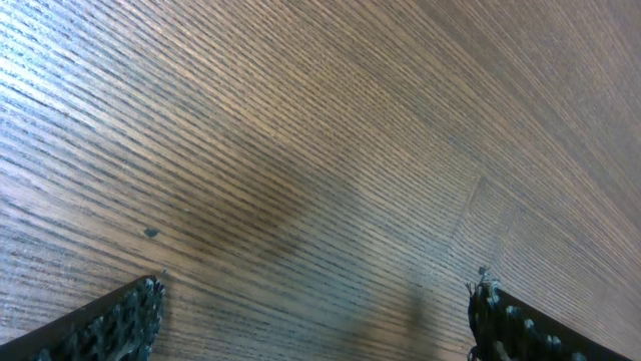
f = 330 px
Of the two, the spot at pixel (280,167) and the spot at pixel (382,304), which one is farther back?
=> spot at pixel (382,304)
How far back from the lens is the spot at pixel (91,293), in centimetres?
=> 9.4
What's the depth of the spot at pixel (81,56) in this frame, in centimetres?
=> 9.0
